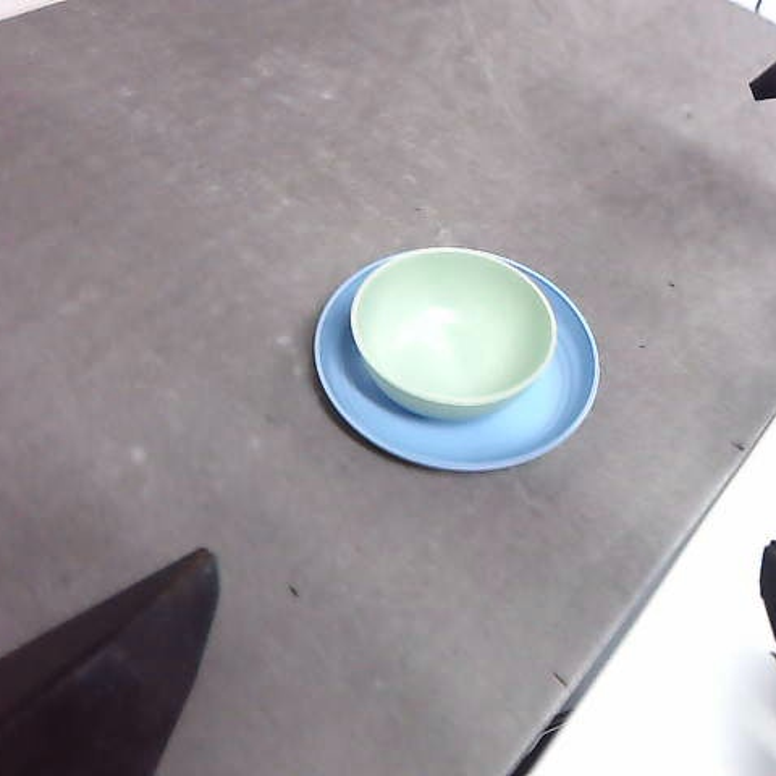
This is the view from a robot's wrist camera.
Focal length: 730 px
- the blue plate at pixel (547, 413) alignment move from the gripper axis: Right by 3.7 cm, down by 12.5 cm.
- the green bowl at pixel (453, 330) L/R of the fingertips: Left.
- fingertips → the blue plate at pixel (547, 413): 39.2 cm.
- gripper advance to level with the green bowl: 42.6 cm.
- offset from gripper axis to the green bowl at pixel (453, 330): Left by 3.0 cm, down by 8.0 cm.
